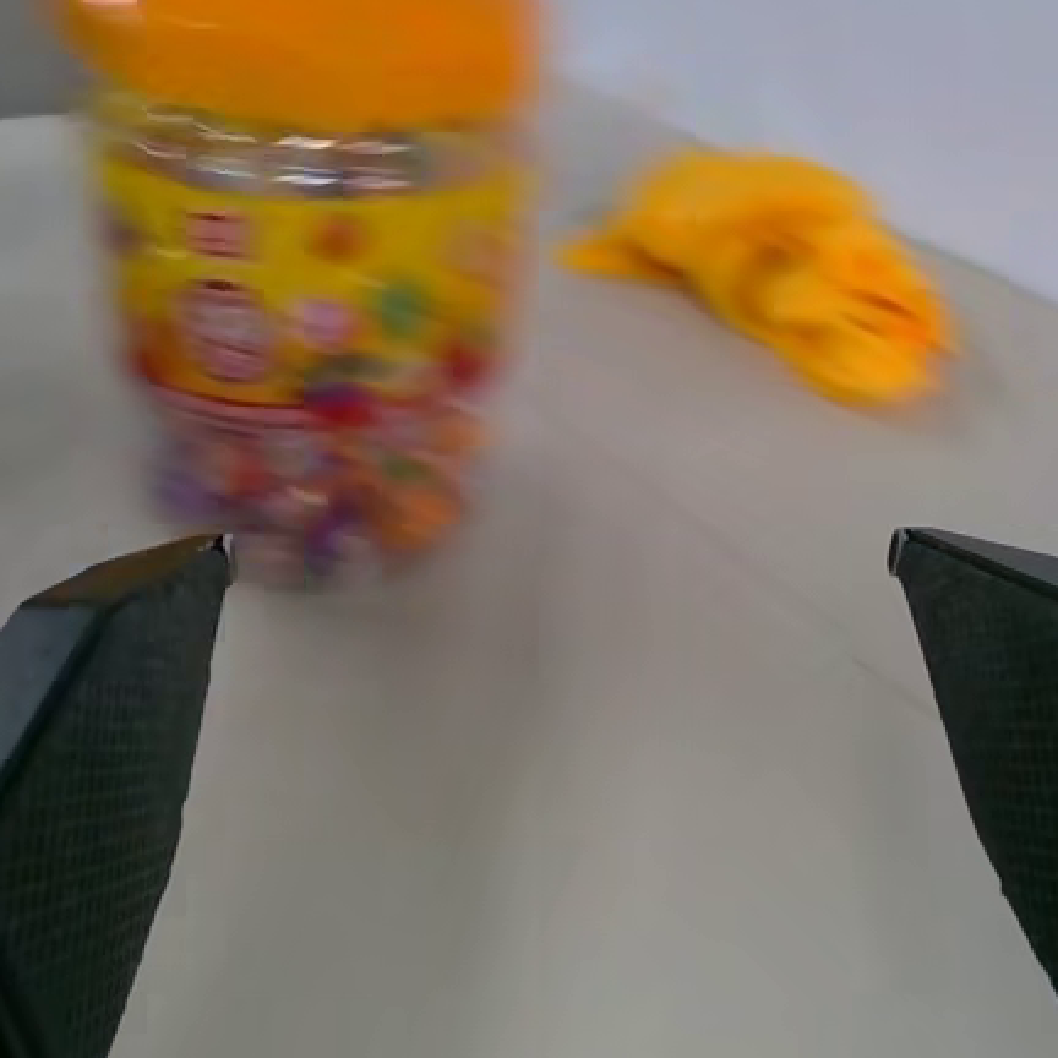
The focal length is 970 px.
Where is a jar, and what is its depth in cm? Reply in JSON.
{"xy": [307, 241], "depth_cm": 27.4}
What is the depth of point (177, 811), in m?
0.087
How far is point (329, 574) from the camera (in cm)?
36.5
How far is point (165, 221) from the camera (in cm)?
27.4
